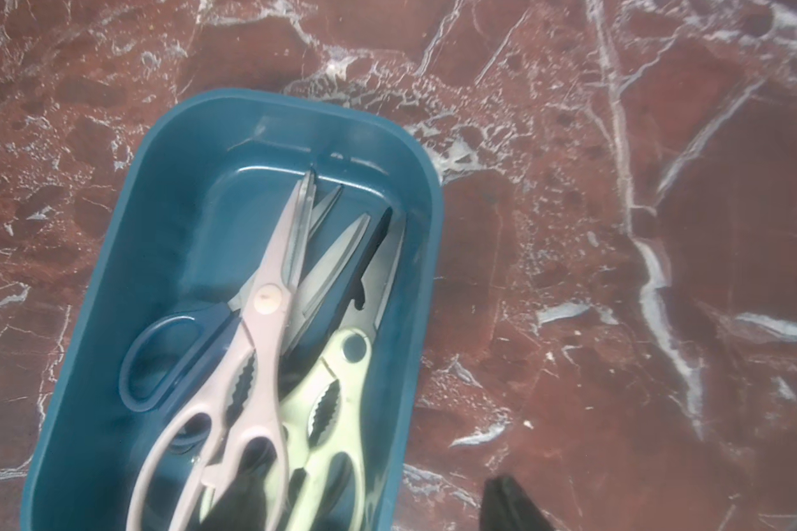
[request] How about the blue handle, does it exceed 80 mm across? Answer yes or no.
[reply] No.
